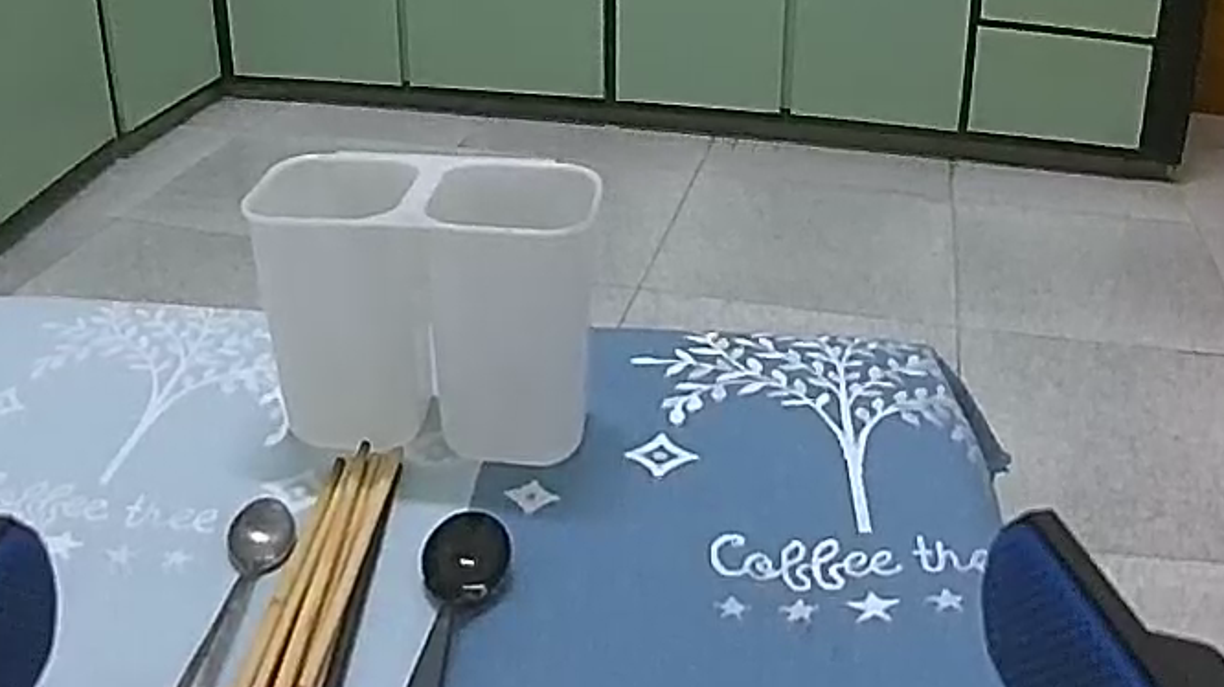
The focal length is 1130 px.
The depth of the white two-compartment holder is 47.5 cm.
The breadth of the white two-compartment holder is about 14.3 cm.
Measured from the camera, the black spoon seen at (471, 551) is 43.3 cm away.
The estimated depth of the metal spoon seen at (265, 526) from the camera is 45.7 cm.
